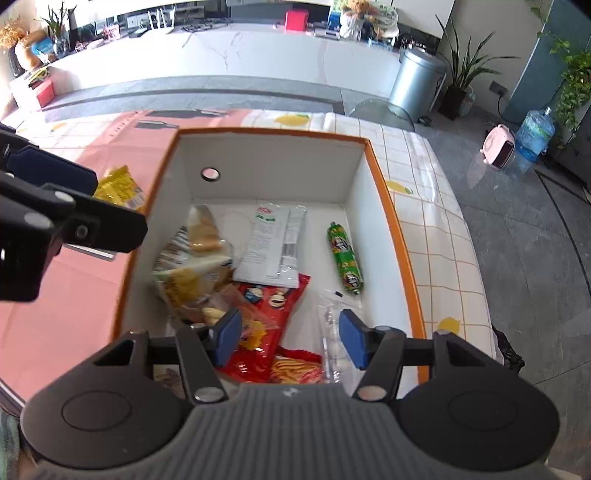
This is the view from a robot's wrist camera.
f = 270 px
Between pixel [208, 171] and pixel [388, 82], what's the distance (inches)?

The distance from pixel [208, 171] to pixel [388, 82] is 61.3 in.

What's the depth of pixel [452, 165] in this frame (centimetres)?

Along the camera's viewing axis, pixel [452, 165] is 117.9 cm out.

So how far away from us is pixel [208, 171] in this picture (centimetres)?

Along the camera's viewing axis, pixel [208, 171] is 31.4 cm out.

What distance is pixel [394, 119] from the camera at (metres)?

Pixel [394, 119] sits 1.335 m from the camera.

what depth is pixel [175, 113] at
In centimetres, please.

From where the picture was taken, pixel [175, 113] is about 46.7 cm away.

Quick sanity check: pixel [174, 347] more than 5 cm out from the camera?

Yes

